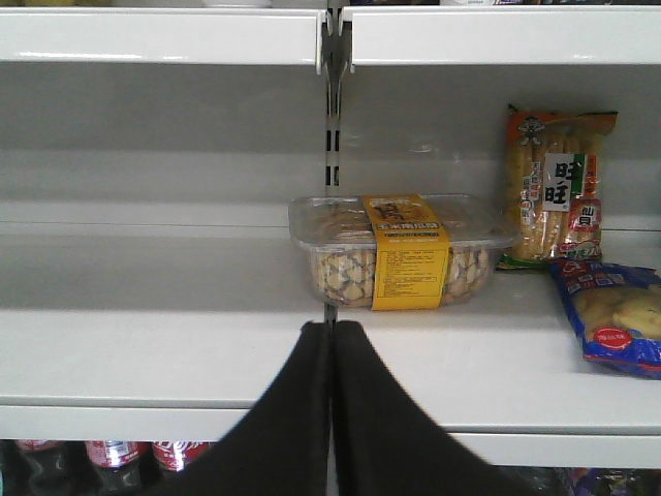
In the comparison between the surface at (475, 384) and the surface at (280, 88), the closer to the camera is the surface at (475, 384).
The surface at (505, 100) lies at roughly 65.4 cm from the camera.
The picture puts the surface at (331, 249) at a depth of 50.7 cm.
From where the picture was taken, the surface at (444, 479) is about 6.0 cm away.
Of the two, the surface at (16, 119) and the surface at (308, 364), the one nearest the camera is the surface at (308, 364).
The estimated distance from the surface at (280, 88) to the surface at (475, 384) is 43.0 cm.
